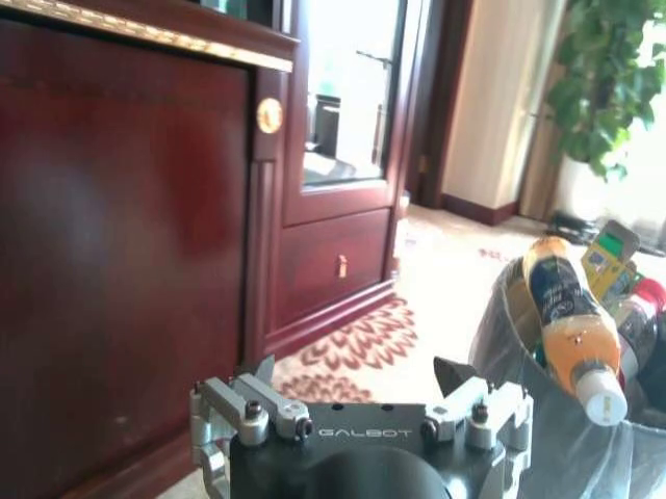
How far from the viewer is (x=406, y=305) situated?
4.189ft

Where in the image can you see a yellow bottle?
(567, 312)

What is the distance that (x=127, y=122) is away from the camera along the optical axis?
44.8 cm

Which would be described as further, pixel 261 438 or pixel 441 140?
pixel 441 140

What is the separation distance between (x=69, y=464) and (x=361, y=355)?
26.74 inches

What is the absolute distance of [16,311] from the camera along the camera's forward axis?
1.366 ft

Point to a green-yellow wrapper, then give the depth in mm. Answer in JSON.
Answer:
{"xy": [609, 259], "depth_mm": 456}

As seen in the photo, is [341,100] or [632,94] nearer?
[341,100]

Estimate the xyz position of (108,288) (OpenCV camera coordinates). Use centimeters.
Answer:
(-33.0, 3.9, 48.6)

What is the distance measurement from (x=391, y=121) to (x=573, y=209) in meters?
1.91

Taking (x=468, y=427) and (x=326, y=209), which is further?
(x=326, y=209)

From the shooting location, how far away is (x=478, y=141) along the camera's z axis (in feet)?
7.98

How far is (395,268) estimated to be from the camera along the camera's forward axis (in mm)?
1480

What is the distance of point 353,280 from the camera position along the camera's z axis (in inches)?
45.10

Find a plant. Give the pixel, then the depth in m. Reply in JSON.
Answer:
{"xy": [614, 73], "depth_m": 2.058}

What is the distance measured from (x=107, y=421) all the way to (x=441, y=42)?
2.57m

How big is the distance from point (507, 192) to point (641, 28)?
1.00 metres

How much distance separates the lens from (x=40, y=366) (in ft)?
1.48

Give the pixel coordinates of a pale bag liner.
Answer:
(517, 347)

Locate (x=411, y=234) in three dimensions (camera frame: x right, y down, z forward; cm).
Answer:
(44.0, -8.2, 200.9)

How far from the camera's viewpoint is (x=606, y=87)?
7.014ft
